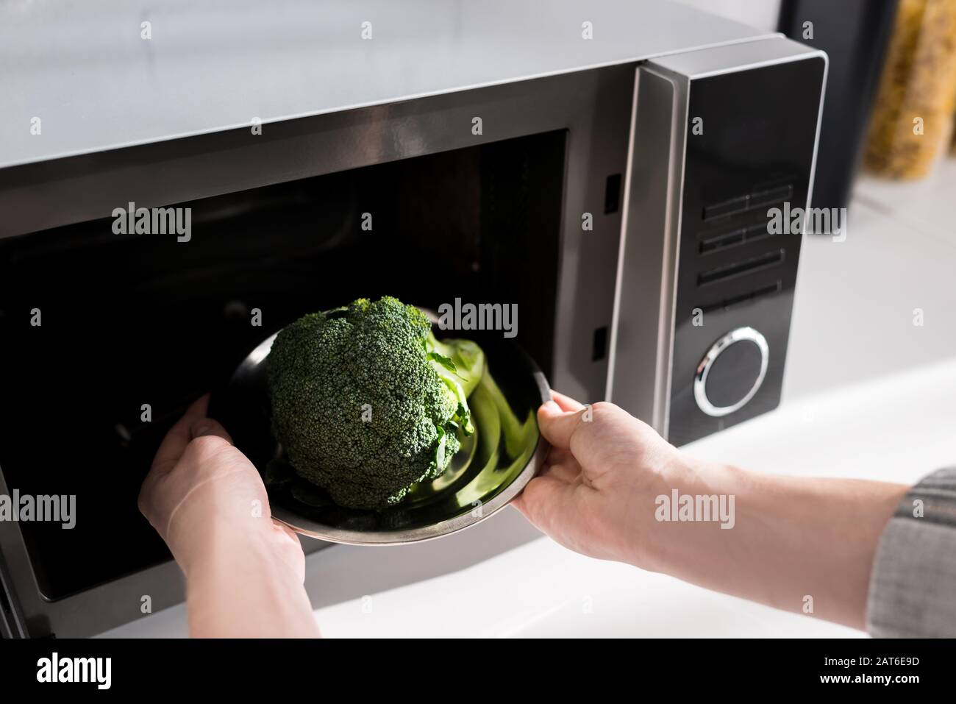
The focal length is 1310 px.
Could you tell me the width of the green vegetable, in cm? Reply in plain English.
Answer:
I'd say 13.0 cm.
